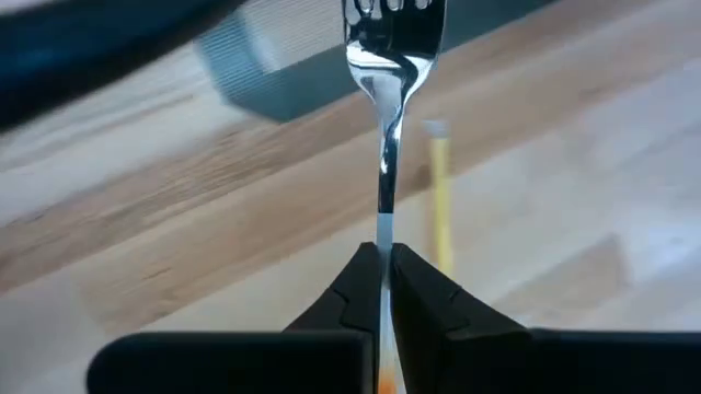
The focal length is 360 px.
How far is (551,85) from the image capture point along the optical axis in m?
0.219

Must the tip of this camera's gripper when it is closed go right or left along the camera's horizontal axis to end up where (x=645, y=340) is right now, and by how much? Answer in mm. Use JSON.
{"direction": "right", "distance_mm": 19}

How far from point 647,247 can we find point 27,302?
1.247 ft

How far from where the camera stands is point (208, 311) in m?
0.184

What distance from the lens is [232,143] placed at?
176 millimetres

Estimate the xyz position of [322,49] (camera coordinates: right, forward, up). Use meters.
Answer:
(-0.016, 0.181, 0.077)

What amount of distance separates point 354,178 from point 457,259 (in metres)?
0.083

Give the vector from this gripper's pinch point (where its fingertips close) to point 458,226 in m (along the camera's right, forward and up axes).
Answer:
(0.054, 0.105, 0.003)

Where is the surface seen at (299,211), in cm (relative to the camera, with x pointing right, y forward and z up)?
(-2.8, 18.9, -0.6)

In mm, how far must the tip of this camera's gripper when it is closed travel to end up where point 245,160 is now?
102

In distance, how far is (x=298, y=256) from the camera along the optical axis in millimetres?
192

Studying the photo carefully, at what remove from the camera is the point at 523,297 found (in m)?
0.235

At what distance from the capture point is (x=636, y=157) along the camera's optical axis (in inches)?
9.61

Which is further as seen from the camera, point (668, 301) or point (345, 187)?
point (668, 301)

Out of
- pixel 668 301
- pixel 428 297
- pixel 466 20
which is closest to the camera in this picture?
pixel 428 297

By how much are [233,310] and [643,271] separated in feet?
0.945

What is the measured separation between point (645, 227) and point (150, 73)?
329 millimetres

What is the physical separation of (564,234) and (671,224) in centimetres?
9.9

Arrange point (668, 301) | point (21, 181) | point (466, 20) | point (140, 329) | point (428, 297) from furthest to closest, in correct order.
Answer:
point (668, 301) > point (466, 20) > point (140, 329) > point (21, 181) > point (428, 297)

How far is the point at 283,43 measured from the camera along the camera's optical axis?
0.576ft

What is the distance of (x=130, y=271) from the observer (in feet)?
0.564

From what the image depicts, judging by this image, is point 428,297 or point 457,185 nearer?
point 428,297

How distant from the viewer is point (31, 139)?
154 millimetres

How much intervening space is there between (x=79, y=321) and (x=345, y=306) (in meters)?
0.170

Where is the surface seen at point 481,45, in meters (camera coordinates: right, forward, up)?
(0.074, 0.203, 0.089)

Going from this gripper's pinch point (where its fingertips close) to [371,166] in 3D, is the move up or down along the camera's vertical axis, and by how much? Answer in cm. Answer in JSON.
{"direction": "up", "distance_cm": 3.7}

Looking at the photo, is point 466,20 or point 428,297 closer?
point 428,297
